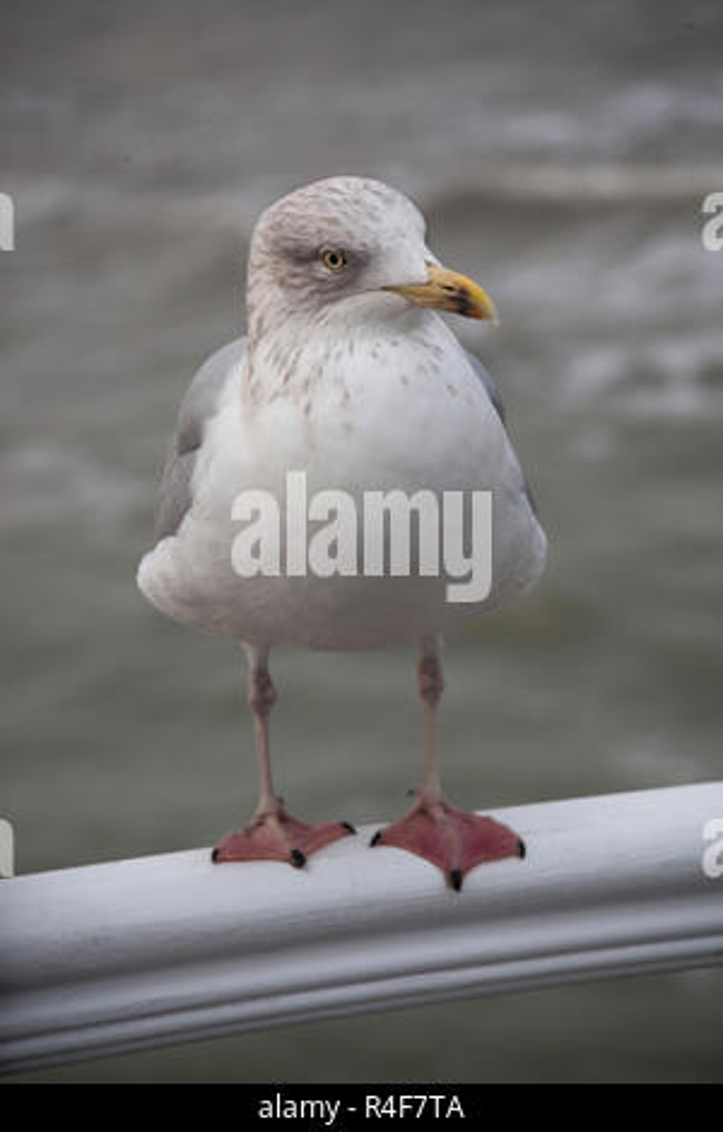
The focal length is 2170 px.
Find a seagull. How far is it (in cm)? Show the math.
Location: (355, 437)
Edges: (336, 177), (345, 836)
Size in the image = sqrt((345 - 336)^2 + (836 - 177)^2) = 659 px
Actual size: about 31.0 cm
Distance from the camera = focal length * actual size / size in the image = 2170 * 31.0 / 659 = 102.1 cm
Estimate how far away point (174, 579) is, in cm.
112.3
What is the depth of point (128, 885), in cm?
109.8
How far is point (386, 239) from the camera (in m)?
0.955
